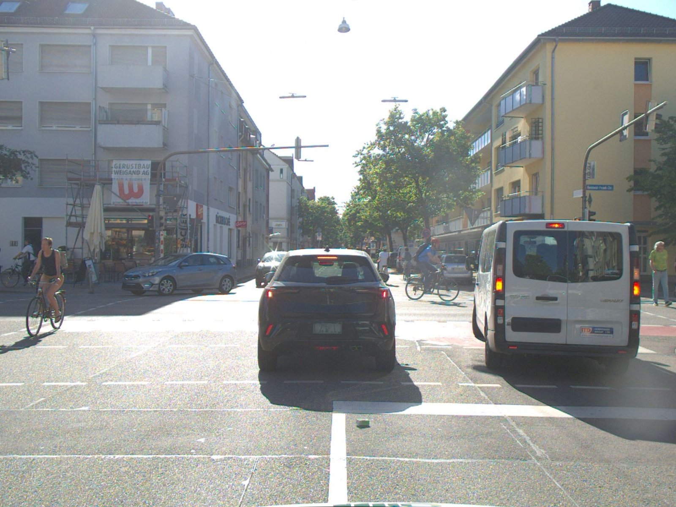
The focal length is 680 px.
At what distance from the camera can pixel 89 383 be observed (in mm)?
7986

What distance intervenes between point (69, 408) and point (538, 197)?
1263 inches

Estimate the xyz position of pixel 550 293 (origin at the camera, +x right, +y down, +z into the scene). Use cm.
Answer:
(264, 47, 844)

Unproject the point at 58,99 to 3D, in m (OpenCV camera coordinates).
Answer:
(-14.31, -7.50, 35.23)

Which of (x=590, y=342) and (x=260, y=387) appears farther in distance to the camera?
(x=590, y=342)

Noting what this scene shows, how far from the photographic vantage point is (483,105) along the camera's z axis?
50.9m

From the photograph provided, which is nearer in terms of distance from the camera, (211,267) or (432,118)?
(211,267)

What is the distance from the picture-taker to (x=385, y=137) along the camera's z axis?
143 ft

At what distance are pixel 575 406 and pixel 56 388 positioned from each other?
5.70 m

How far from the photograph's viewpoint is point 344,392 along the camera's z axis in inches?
298

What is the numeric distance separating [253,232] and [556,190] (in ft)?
100.0

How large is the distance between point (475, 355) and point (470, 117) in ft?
154

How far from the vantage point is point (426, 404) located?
6.83 m

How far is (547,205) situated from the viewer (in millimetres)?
35302

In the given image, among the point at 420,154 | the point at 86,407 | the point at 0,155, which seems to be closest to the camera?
the point at 86,407

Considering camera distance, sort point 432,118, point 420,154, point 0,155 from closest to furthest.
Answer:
point 0,155
point 420,154
point 432,118

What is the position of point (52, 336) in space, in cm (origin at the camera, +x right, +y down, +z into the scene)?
(-520, 145, 1254)

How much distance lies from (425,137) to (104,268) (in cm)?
2645

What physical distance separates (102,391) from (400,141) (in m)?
37.6

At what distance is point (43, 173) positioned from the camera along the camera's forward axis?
116 ft

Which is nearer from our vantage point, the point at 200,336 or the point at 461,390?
the point at 461,390

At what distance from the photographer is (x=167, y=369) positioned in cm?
893

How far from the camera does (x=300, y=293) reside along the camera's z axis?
828 cm
